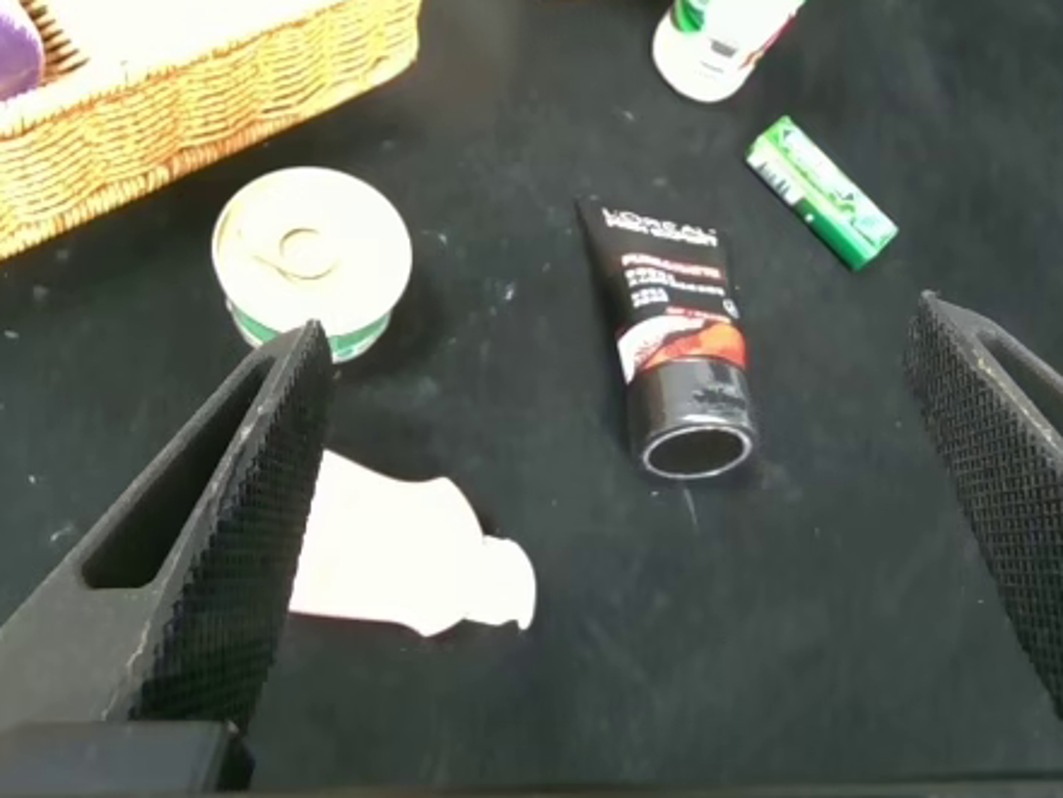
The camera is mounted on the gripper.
Find the true width of the tube at (659, 256). (Unit: millimetres)
Answer: around 50 mm
farther from camera: the tube at (659, 256) or the can at (312, 239)?
Answer: the tube
Can you measure the can at (312, 239) to the tube at (659, 256)? (Unit: millimetres)
Answer: around 140 mm
